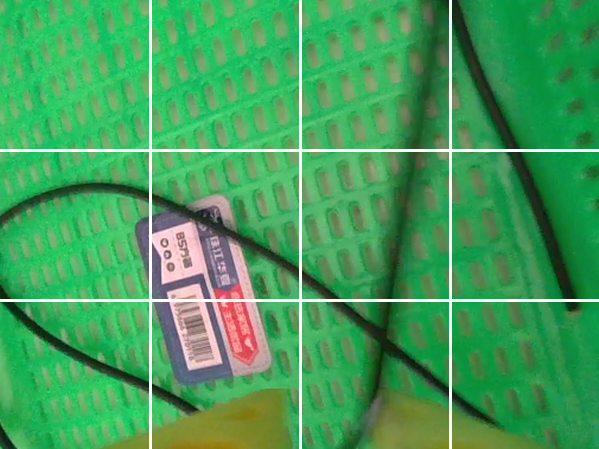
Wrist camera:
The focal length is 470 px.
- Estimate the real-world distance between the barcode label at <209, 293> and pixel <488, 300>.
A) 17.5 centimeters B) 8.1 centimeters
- B
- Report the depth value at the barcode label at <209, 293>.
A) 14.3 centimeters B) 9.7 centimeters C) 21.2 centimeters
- A
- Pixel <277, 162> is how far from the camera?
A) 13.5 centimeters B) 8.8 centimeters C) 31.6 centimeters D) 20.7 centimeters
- A
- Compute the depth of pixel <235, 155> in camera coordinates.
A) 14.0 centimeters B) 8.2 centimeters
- A
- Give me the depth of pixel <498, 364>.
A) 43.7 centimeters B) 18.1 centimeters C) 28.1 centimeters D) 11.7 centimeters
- D
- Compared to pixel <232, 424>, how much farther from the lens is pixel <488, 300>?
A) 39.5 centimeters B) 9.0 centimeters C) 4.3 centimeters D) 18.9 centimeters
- C
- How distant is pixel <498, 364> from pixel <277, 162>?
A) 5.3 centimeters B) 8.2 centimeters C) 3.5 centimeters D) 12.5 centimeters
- B
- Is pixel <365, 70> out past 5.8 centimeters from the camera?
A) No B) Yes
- B
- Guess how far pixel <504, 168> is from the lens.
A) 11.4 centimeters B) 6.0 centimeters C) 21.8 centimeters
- A
